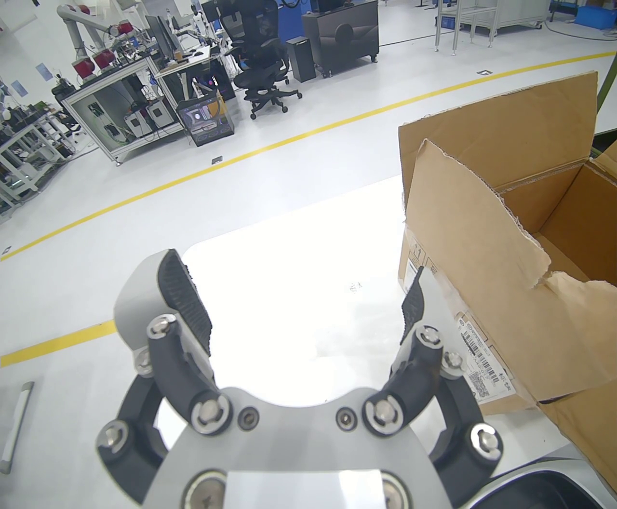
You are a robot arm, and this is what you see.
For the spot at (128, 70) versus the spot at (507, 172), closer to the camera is the spot at (507, 172).
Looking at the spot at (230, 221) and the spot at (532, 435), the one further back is the spot at (230, 221).
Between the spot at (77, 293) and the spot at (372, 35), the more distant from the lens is the spot at (372, 35).
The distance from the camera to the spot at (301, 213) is 0.62 m.
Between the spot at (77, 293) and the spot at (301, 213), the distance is 1.95 m.
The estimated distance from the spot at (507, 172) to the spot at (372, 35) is 3.77 m.
